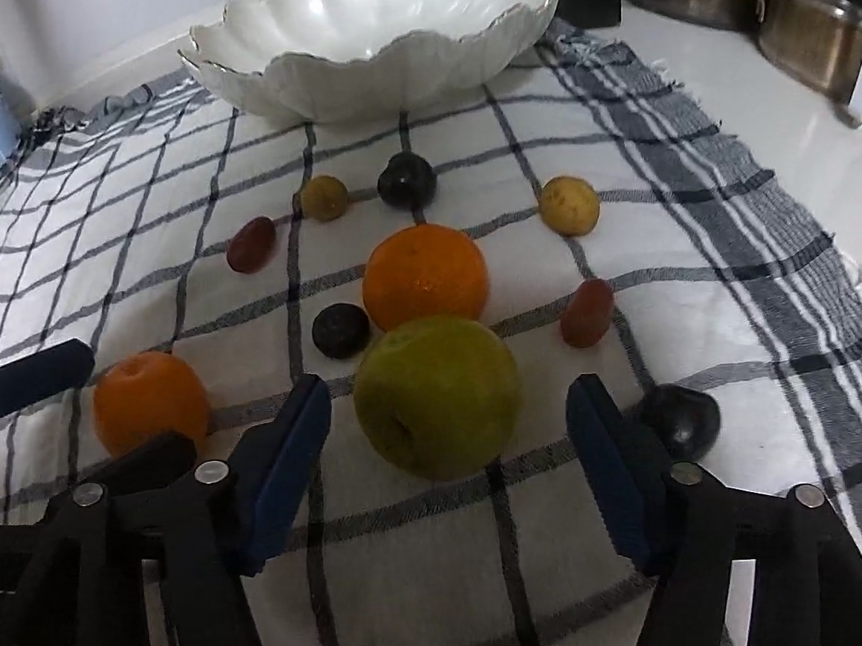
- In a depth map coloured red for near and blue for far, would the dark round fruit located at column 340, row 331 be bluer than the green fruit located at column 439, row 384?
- Yes.
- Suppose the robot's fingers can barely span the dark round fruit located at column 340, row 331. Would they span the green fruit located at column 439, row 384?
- No.
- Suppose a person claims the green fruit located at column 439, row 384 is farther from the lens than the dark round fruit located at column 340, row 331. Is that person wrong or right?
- Wrong.
